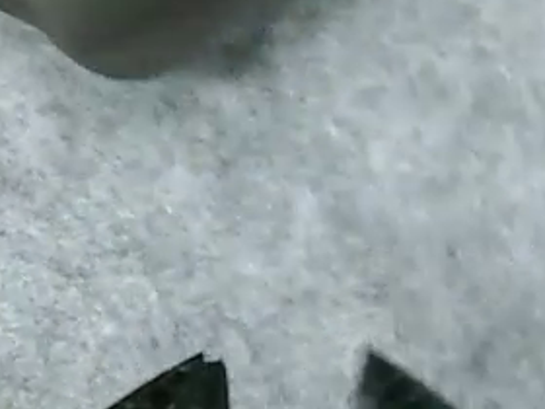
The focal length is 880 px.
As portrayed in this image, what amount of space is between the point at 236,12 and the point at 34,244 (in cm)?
6.1

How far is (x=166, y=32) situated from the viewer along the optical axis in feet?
0.51

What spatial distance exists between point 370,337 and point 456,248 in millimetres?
26

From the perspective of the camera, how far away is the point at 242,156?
0.17 metres

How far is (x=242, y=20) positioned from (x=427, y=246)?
0.06m

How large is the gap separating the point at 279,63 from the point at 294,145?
0.051 ft

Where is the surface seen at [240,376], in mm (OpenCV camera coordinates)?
(-7, 37, 187)

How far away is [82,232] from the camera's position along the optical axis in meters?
0.17

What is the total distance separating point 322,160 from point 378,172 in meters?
0.01

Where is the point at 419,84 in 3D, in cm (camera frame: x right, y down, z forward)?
(2.7, -2.2, 16.2)

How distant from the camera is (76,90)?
0.17 metres

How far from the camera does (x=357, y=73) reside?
0.16m

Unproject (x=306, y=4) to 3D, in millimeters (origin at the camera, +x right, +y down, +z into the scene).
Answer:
(6, -35, 157)

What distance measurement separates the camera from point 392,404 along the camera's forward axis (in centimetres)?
12.0

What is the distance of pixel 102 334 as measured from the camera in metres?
0.18

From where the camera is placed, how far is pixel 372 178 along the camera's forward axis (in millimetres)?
169

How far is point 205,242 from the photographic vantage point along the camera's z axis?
0.17 meters
